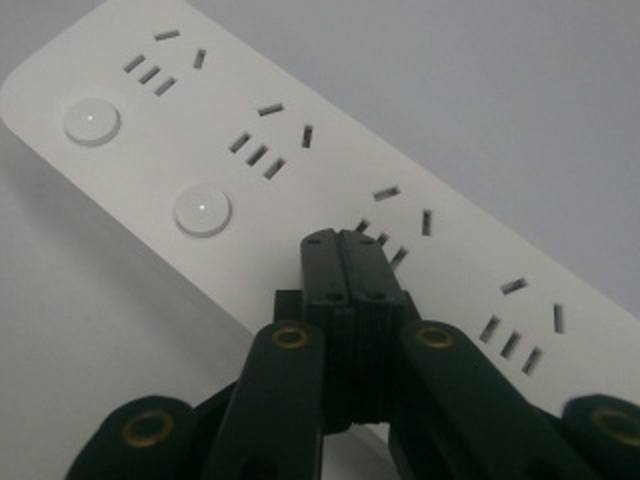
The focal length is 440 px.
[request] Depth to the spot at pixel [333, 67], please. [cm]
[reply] The depth is 17.8 cm.
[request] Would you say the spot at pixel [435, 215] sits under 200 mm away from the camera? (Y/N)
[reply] Y
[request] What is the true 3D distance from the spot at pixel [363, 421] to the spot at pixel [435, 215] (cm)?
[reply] It's about 6.6 cm.
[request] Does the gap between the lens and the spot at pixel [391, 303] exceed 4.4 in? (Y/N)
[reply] N
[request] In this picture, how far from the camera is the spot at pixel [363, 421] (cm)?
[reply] 7.7 cm from the camera.
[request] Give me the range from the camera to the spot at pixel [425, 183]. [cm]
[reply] 12.8 cm from the camera.
